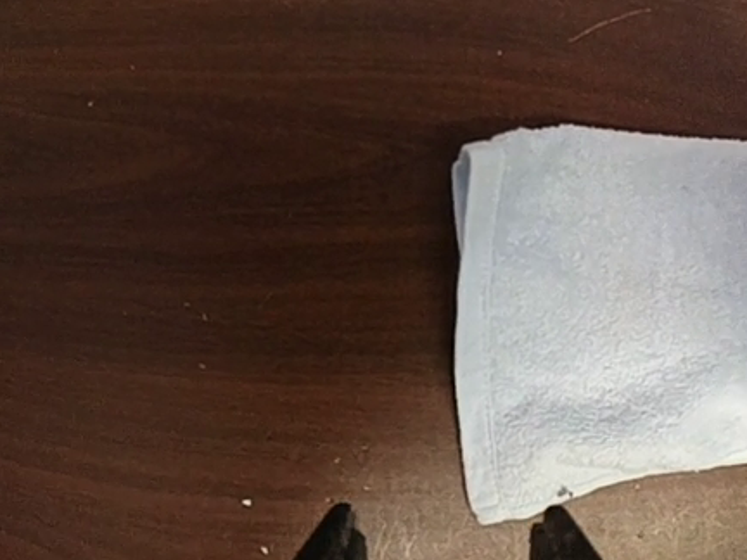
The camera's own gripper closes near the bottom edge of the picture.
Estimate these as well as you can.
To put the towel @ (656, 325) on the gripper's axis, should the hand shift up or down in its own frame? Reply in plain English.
Go down.
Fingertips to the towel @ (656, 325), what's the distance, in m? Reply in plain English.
Something like 0.179 meters.
